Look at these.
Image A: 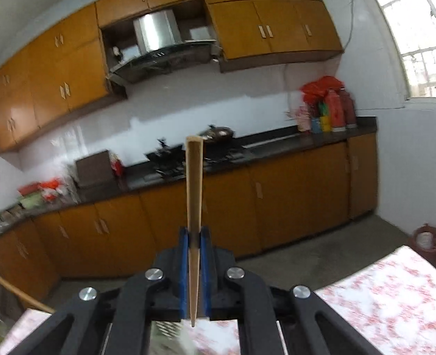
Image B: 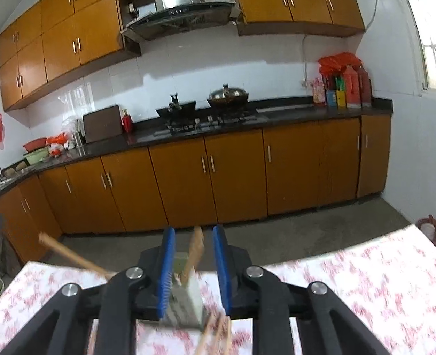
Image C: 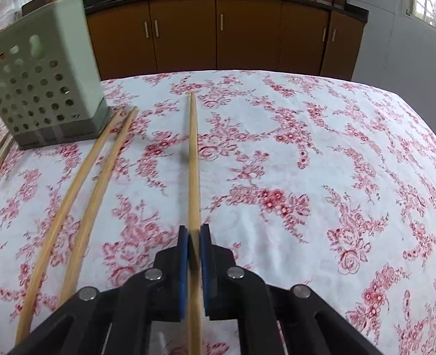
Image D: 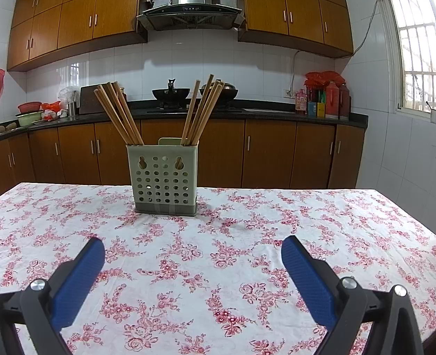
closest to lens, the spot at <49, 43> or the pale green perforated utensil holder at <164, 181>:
pale green perforated utensil holder at <164, 181>
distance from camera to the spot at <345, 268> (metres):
0.28
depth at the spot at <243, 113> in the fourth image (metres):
1.50
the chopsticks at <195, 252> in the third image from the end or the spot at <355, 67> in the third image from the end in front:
chopsticks at <195, 252> in the third image from the end
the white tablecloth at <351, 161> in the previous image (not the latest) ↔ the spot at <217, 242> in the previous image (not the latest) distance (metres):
0.16
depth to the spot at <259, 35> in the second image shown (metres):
1.58
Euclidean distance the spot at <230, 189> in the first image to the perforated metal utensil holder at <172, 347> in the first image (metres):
1.18
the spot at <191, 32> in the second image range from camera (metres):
1.56
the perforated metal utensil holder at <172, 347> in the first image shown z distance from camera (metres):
0.25
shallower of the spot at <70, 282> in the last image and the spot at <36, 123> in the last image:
spot at <70, 282> in the last image
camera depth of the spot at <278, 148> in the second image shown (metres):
1.38
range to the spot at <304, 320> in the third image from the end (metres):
0.07
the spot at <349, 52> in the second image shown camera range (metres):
1.56
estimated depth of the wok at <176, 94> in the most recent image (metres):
1.55
